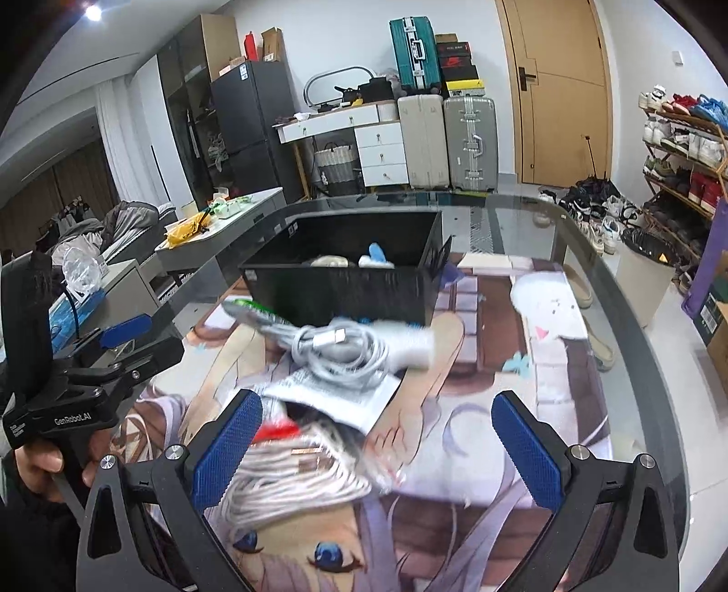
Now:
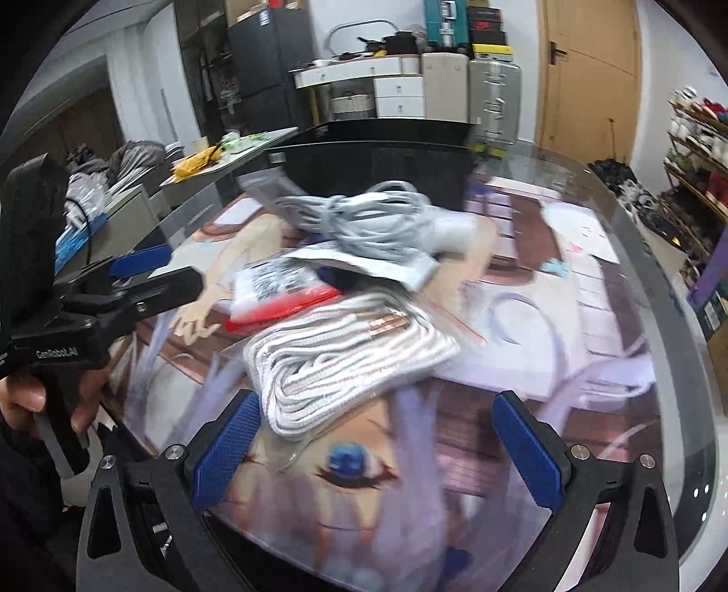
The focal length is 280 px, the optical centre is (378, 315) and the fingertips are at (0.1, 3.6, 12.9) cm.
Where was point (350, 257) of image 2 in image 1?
[318, 394]
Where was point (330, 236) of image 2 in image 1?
[303, 363]
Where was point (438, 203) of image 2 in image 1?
[400, 314]
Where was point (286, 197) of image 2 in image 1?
[263, 327]
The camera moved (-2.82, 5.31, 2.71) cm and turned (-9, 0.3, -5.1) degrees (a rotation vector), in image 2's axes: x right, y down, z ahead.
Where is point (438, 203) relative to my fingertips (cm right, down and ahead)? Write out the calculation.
In image 1: (400, 314)
Lens distortion: too large to triangulate
Estimated depth ≈ 19.4 cm
Right of the camera ≈ 4.5 cm
Down from the camera ≈ -8.4 cm
From the fingertips = (right, down, depth) - fingertips = (4.5, -8.4, 19.4) - (0.1, 3.6, 12.9) = (4.4, -12.0, 6.5) cm
Would the fingertips close on that exact spot? no
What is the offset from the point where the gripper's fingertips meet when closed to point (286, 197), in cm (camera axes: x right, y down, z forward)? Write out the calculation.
In image 1: (263, 327)
Lens distortion: too large to triangulate
Estimated depth ≈ 18.2 cm
Right of the camera ≈ -6.6 cm
Down from the camera ≈ -8.5 cm
From the fingertips = (right, down, depth) - fingertips = (-6.6, -8.5, 18.2) - (0.1, 3.6, 12.9) = (-6.7, -12.1, 5.3) cm
Would the fingertips close on that exact spot? no
